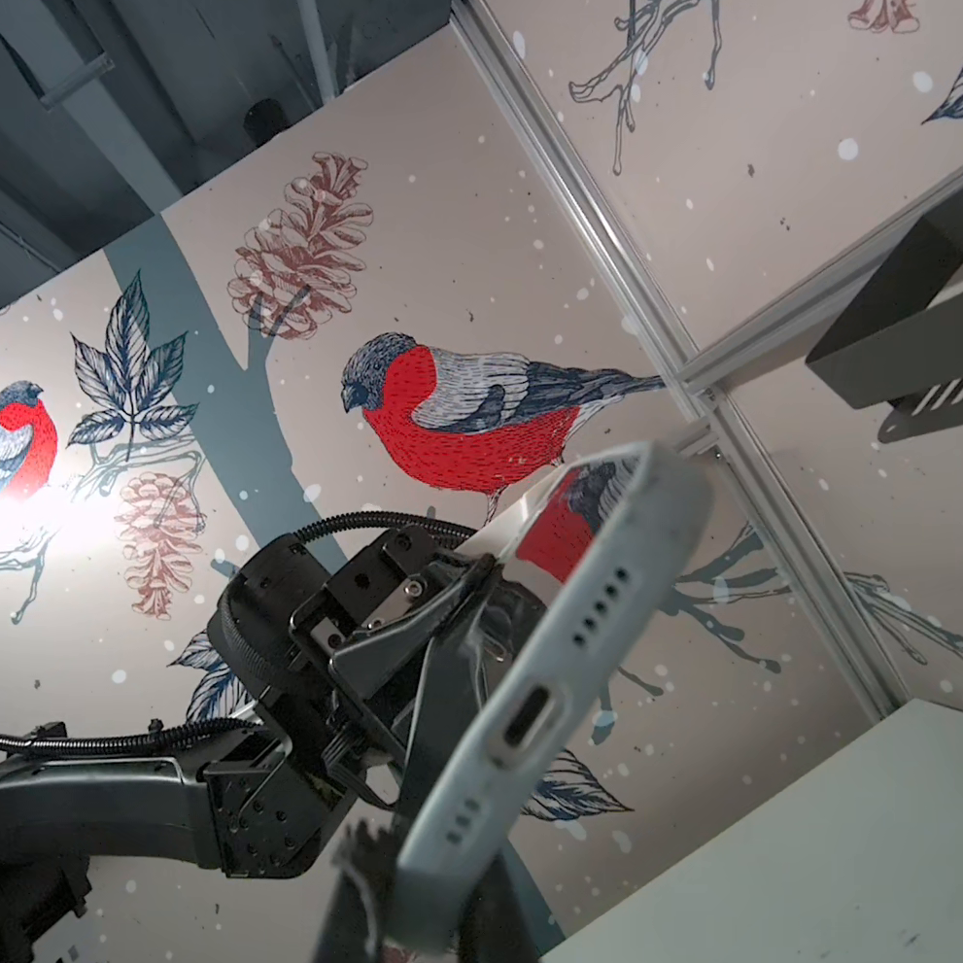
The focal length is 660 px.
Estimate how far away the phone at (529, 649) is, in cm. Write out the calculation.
Actual size ≈ 5.9 cm
Edges: (397, 864), (657, 444)
Size in pixels = √((657 - 397)² + (864 - 444)²) = 494 px
Distance from the camera = focal length × actual size / size in pixels = 660 × 5.9 / 494 = 7.9 cm
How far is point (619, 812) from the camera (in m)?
0.778
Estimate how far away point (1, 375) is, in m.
0.823
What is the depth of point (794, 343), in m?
0.635
